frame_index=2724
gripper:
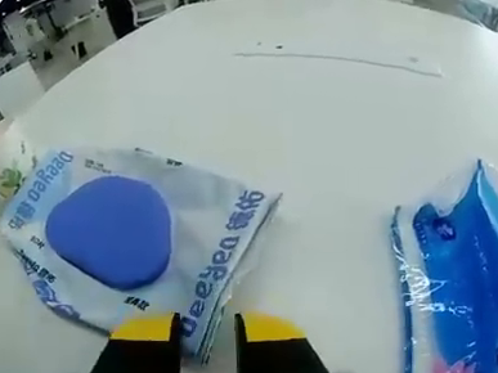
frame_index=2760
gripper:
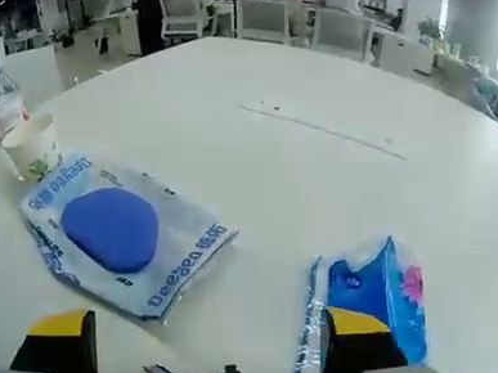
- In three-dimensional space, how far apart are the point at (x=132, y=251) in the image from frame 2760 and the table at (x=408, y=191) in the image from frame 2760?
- 32.4 cm
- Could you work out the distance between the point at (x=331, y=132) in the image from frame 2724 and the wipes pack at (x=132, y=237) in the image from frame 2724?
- 16.8 cm
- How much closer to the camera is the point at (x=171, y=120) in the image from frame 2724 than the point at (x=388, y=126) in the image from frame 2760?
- 18.2 cm
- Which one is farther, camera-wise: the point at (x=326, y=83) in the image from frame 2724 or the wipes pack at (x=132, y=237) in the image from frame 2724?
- The point at (x=326, y=83) in the image from frame 2724
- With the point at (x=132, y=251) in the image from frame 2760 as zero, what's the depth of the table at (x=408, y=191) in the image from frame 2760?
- 10.4 cm
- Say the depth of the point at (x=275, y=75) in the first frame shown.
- 29.7 cm
